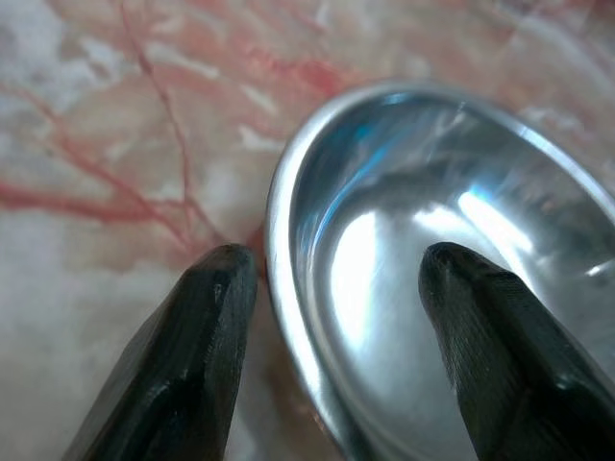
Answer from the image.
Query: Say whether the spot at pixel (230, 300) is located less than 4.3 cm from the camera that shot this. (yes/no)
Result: no
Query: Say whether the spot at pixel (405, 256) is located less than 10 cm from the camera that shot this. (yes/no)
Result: no
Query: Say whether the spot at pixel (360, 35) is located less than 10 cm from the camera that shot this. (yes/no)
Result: no
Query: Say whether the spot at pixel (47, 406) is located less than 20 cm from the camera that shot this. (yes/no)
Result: yes
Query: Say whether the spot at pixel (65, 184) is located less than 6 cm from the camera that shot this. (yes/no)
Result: no
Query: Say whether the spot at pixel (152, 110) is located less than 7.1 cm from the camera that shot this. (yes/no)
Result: no
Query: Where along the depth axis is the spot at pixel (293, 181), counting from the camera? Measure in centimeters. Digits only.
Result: 13.1
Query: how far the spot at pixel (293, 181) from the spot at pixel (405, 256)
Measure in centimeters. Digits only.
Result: 6.9
